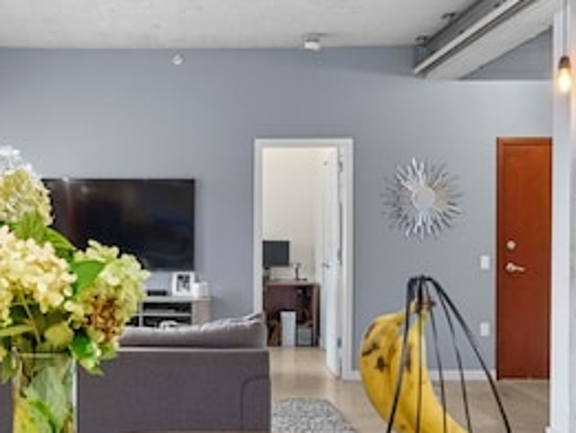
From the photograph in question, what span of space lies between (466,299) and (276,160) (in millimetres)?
3318

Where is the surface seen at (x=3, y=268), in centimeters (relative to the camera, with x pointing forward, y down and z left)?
(92, 6, 32)

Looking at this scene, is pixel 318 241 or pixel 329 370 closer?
pixel 329 370

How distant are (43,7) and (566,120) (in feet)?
11.3

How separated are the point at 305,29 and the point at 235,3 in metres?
0.99

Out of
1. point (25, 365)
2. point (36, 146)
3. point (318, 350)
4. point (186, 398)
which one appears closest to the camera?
point (25, 365)

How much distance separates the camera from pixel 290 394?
21.2 ft

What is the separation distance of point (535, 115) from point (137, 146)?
3.34 meters

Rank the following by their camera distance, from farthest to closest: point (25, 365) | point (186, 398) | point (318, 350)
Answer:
point (318, 350) → point (186, 398) → point (25, 365)

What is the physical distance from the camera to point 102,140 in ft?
23.8

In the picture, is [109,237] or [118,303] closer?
[118,303]

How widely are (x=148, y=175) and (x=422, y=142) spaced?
7.62 ft

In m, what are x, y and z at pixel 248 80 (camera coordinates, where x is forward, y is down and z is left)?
(7.39, -1.15, 0.35)

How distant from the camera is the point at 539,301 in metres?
7.64

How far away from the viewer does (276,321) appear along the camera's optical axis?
363 inches

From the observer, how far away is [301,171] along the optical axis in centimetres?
1005

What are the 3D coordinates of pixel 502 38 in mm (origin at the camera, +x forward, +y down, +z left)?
(6197, -1202, -1427)

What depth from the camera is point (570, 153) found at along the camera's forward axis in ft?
16.2

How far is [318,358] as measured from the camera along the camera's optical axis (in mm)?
8303

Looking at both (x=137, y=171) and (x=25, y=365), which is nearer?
(x=25, y=365)

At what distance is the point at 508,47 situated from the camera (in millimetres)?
6576

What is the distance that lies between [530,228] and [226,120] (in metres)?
2.75

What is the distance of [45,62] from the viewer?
720cm
